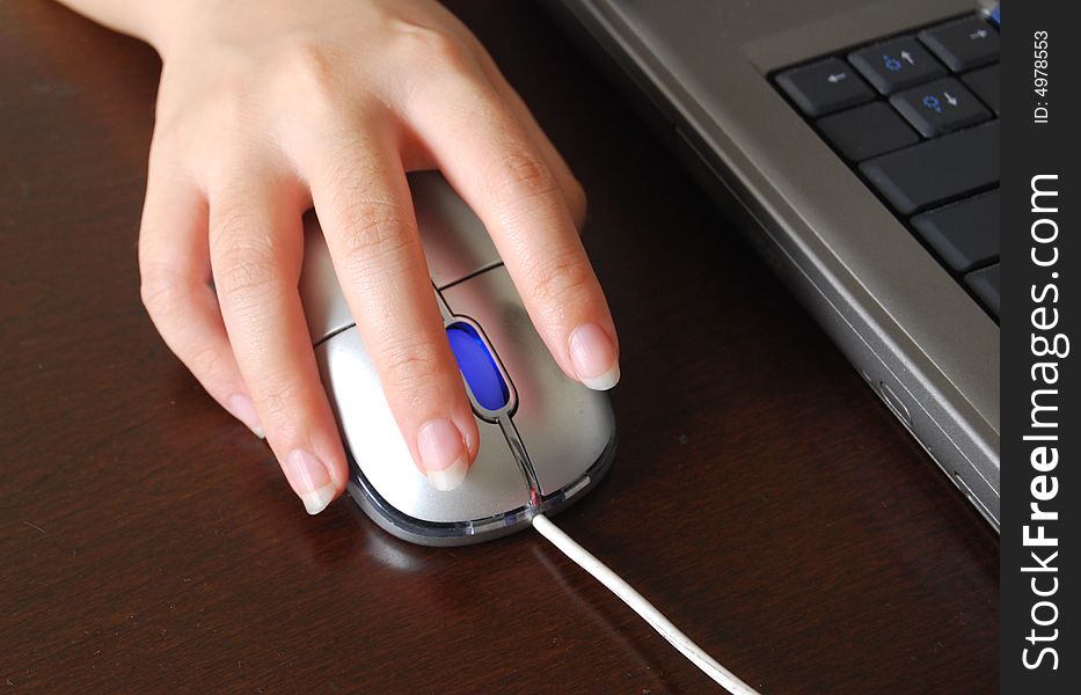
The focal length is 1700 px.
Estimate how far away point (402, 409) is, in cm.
37.2
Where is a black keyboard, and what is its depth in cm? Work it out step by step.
Pixel: (920, 136)
Edges: (871, 43), (996, 319)
Span in the image = √((996 − 871)² + (319 − 43)²) = 303 px
True span ≈ 7.3 cm
Distance from the camera = focal length × true span / span in the image = 1700 × 7.3 / 303 = 41.0 cm
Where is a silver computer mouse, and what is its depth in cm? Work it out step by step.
Pixel: (498, 387)
Edges: (314, 217), (526, 526)
Span in the image = √((526 − 314)² + (526 − 217)²) = 375 px
True span ≈ 8.4 cm
Distance from the camera = focal length × true span / span in the image = 1700 × 8.4 / 375 = 38.1 cm
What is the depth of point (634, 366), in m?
0.41
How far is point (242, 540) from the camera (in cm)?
38.2
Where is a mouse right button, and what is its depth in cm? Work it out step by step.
Pixel: (538, 385)
Edges: (477, 276), (586, 470)
Span in the image = √((586 − 477)² + (470 − 276)²) = 223 px
True span ≈ 5.0 cm
Distance from the camera = focal length × true span / span in the image = 1700 × 5.0 / 223 = 38.1 cm
